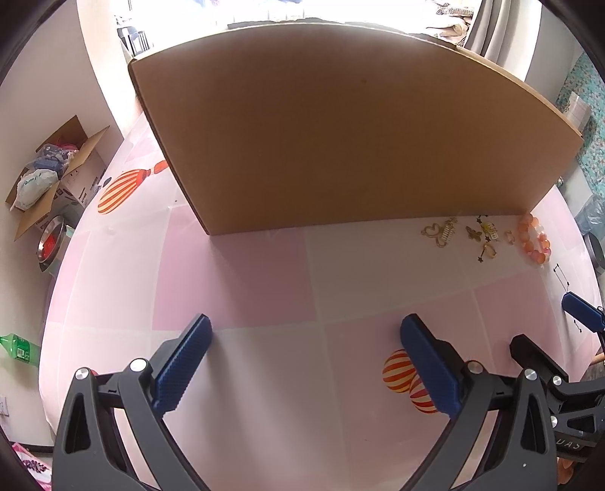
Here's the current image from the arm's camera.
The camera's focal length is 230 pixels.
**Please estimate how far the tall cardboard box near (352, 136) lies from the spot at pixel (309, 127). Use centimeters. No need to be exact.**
Taking depth into account, the tall cardboard box near (352, 136) and the spot at pixel (309, 127) are 2 cm apart.

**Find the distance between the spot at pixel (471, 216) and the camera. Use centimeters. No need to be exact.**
The camera is separated from the spot at pixel (471, 216) by 15 cm.

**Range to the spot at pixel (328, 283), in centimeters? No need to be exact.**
The spot at pixel (328, 283) lies at roughly 12 cm from the camera.

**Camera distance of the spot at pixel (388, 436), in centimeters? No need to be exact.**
From the look of it, the spot at pixel (388, 436) is 8 cm from the camera.

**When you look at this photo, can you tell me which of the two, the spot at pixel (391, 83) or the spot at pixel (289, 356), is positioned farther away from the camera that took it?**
Of the spot at pixel (391, 83) and the spot at pixel (289, 356), the one farther from the camera is the spot at pixel (289, 356).

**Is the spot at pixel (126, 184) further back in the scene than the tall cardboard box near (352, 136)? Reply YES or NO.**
YES

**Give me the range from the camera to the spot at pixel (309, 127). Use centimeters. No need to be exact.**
Looking through the camera, the spot at pixel (309, 127) is about 8 cm away.

